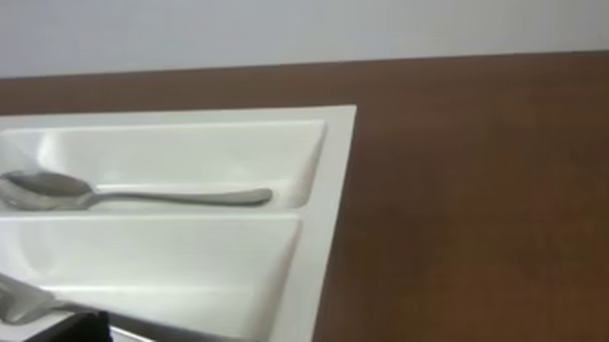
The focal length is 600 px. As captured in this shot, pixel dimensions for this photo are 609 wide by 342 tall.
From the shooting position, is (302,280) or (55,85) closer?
(302,280)

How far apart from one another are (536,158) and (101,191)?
1.061 ft

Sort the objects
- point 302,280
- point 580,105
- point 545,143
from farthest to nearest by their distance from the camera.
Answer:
point 580,105 > point 545,143 > point 302,280

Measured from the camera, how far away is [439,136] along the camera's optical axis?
18.53 inches

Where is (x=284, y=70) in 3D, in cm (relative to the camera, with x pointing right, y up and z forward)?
(-1.9, 10.4, 61.5)

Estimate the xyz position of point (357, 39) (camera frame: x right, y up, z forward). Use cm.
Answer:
(5.5, 13.4, 59.7)

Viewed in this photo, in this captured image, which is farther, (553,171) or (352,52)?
(352,52)

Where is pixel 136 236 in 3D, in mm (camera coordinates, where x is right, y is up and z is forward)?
(-92, -36, 352)

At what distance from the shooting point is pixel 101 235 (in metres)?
0.356

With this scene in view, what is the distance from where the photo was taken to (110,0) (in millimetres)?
613

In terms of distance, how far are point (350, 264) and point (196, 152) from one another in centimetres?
14.7

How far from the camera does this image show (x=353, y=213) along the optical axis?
40.1cm

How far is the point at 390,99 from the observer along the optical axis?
20.99 inches

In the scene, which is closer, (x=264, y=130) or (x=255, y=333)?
(x=255, y=333)

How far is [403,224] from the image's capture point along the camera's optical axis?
1.261ft

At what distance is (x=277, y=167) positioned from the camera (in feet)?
1.412

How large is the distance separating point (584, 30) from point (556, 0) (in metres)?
0.044

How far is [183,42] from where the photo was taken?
2.055 feet

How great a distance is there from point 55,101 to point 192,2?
16.2 centimetres

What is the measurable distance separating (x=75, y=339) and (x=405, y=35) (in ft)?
1.763

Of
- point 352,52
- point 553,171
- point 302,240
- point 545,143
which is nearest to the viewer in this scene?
point 302,240

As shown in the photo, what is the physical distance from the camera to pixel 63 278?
37.8 cm

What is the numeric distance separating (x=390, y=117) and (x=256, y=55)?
187 millimetres
